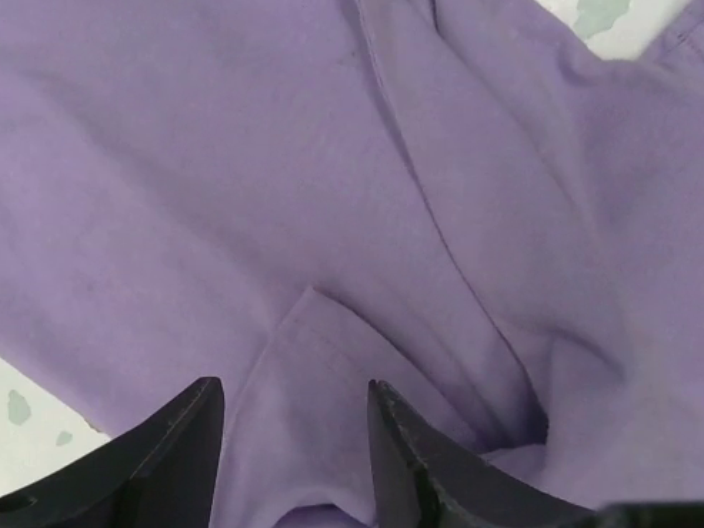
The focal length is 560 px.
> How long would a straight line from the surface at (577, 246) to the surface at (380, 371) be?
8 cm
> What's the z-distance of the surface at (577, 246) from the camera?
16 cm
> Work out how far the surface at (252, 527) is from the camera's viewpoint.
20 cm
> I need to know which is nearer the camera, the surface at (127, 224) or the surface at (677, 193).
The surface at (677, 193)
